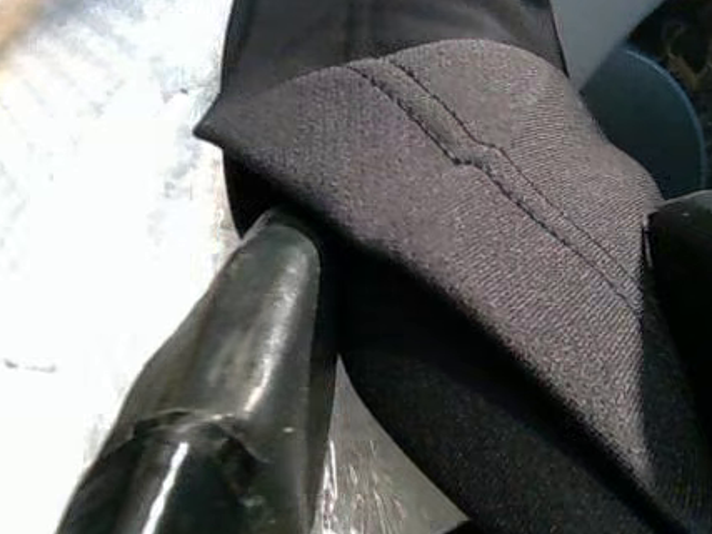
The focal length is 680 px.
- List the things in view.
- In view are a dark grey and black stitched fabric, shiny black gripper fingers, a bright pale surface, and a rounded bluish object at the upper right.
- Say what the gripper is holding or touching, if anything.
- The gripper appears to be touching a piece of dark, stitched fabric.
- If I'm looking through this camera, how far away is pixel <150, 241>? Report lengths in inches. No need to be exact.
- 6 inches
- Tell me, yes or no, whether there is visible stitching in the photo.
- Yes, lines of stitching are visible.
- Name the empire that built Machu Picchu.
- The Inca Empire
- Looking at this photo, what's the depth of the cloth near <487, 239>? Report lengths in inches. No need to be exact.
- 3 inches
